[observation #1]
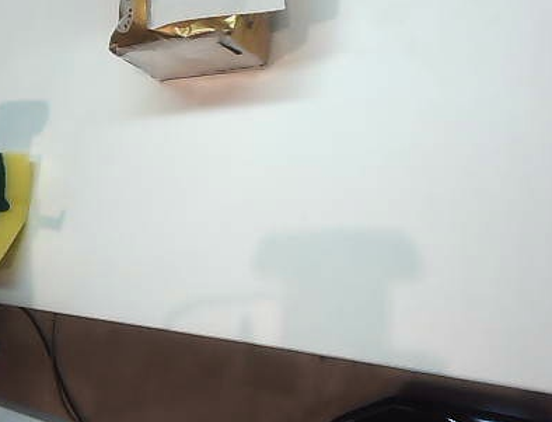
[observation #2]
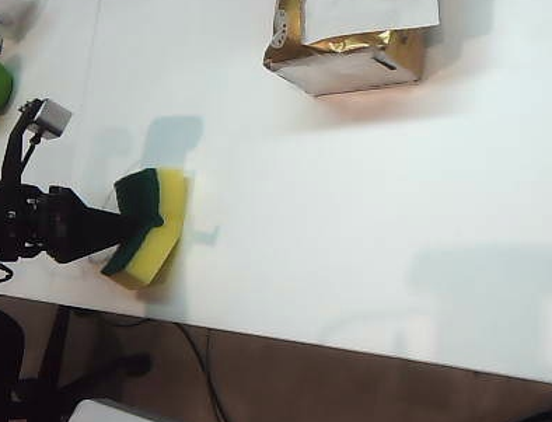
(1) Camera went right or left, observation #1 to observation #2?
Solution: Left.
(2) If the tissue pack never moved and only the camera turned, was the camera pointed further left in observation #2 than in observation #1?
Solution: Yes.
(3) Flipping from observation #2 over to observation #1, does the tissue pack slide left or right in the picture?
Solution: Left.
